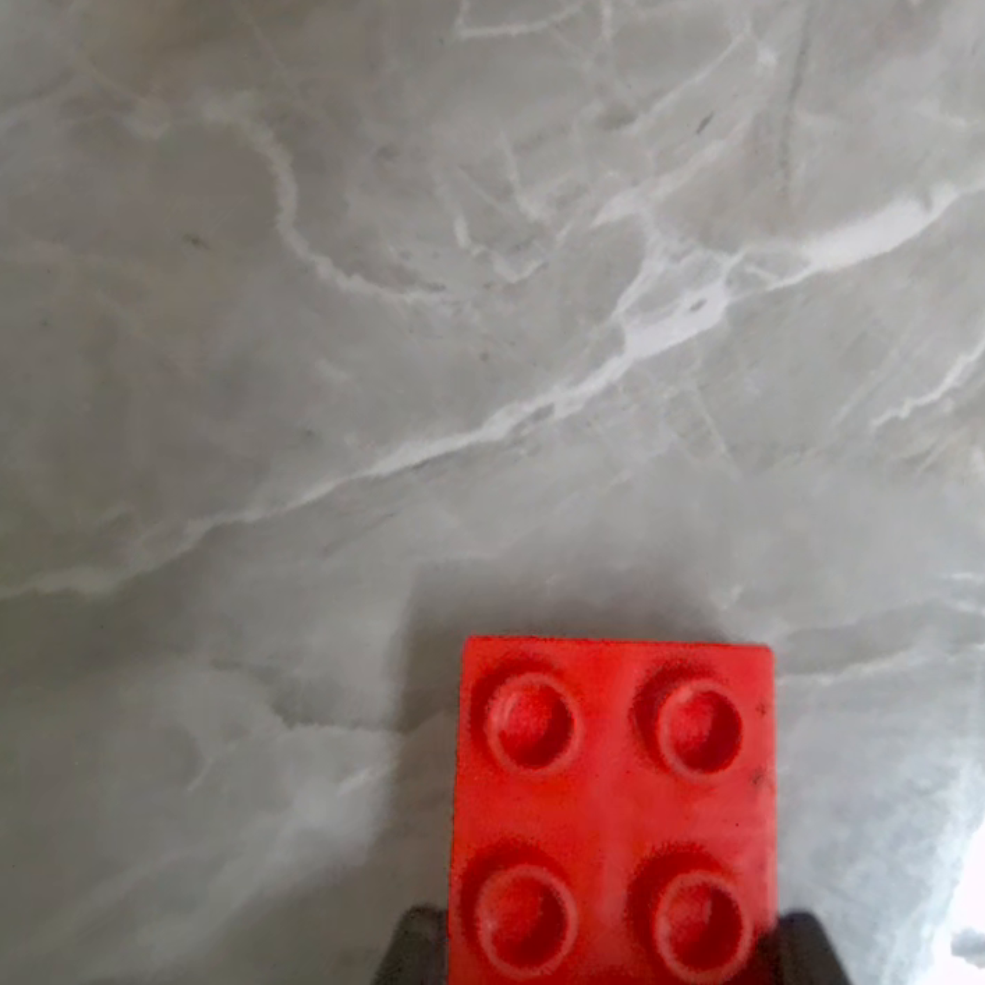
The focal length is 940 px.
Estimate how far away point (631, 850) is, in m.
0.089
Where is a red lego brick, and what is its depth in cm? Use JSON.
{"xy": [615, 768], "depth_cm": 9.1}
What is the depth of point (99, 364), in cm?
12.1
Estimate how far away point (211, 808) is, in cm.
11.0
